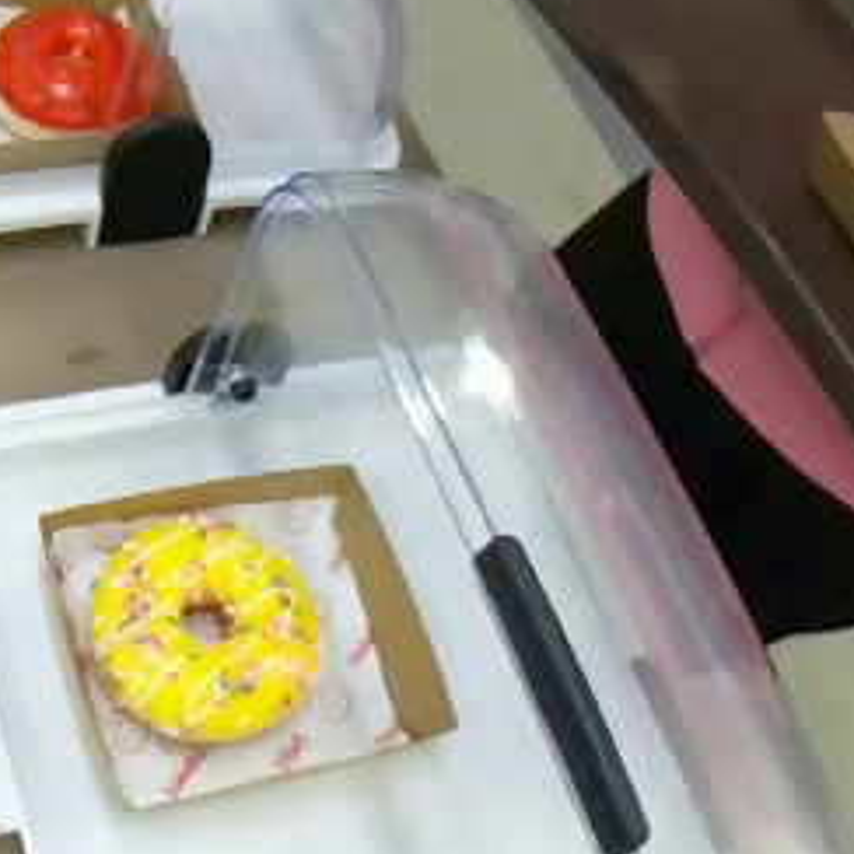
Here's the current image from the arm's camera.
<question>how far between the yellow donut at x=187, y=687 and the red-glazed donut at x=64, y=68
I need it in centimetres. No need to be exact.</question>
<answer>35</answer>
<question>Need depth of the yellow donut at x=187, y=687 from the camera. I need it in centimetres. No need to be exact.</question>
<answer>48</answer>
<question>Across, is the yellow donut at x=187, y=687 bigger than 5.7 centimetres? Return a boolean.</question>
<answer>true</answer>
